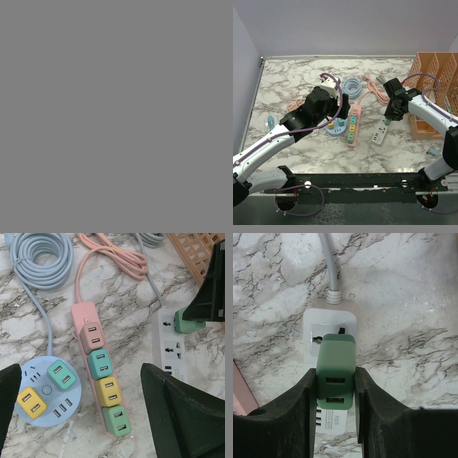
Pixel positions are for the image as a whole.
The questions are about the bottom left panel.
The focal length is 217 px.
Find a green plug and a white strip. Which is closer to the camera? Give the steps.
Green plug: at (188, 322), depth ≈ 35.1 cm
White strip: at (169, 346), depth ≈ 38.7 cm
Compare the depths: 35.1 < 38.7
Closer to the camera: green plug
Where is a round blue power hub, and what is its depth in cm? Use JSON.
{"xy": [45, 391], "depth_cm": 33.2}
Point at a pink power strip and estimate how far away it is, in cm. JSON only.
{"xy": [83, 311], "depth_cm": 37.9}
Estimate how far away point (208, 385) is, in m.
0.415
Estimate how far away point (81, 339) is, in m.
0.360
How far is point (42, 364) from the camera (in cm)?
34.1
